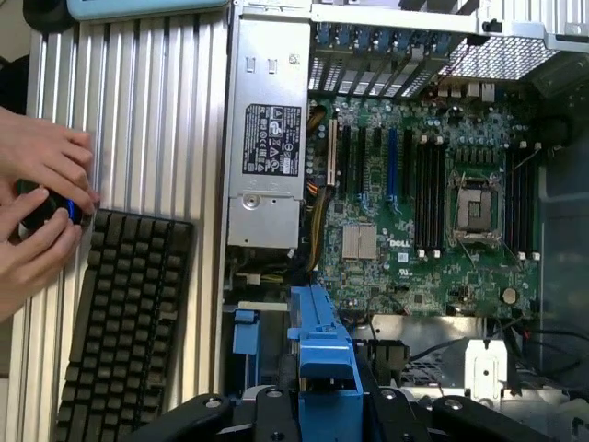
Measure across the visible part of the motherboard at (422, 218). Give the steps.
Real span ≈ 28.8 cm
Opposite edges: (422, 315), (423, 101)
Apparent span = √((423 − 422)² + (315 − 101)²) = 214 px
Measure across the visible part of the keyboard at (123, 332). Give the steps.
Real span ≈ 12.1 cm
Opposite edges: (75, 323), (172, 341)
Apparent span = √((172 − 75)² + (341 − 323)²) = 99 px
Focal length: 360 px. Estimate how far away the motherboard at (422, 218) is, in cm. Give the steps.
Depth = focal length × real span ÷ apparent span = 360 × 28.8 ÷ 214 = 48.4 cm
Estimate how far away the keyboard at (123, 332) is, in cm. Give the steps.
Depth = focal length × real span ÷ apparent span = 360 × 12.1 ÷ 99 = 44.0 cm
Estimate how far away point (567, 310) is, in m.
0.44
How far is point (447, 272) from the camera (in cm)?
47.9
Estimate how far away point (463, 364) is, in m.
0.40
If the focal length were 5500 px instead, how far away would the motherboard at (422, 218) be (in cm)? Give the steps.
Depth = focal length × real span ÷ apparent span = 5500 × 28.8 ÷ 214 = 740.2 cm
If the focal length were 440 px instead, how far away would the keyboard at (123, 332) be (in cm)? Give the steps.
Depth = focal length × real span ÷ apparent span = 440 × 12.1 ÷ 99 = 53.8 cm
